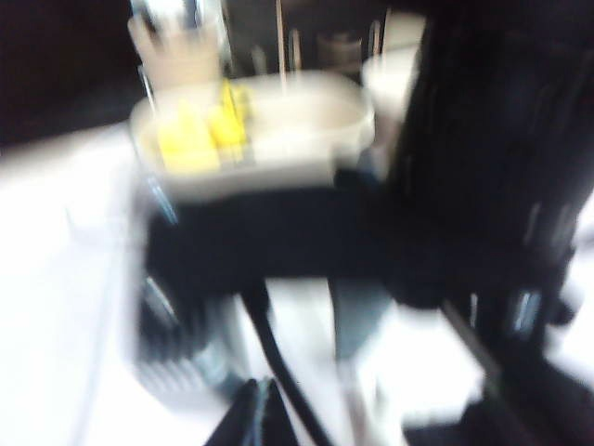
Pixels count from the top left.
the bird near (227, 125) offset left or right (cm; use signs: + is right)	-5.4
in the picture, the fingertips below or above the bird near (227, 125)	below
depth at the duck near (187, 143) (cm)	30.6
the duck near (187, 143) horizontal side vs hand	left
